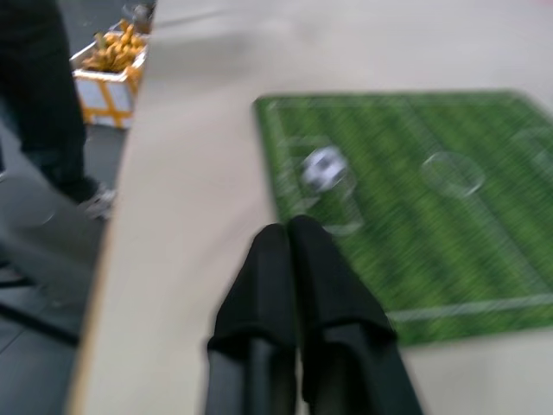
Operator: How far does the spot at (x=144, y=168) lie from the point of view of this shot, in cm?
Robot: 20.3 cm
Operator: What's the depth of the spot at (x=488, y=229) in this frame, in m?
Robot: 0.178 m
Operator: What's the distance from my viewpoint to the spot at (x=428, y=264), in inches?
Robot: 6.4 in
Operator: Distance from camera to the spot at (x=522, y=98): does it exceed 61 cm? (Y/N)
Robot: N
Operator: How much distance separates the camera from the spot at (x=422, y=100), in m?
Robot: 0.266 m
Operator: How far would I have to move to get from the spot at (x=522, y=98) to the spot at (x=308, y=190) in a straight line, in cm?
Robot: 21.2 cm
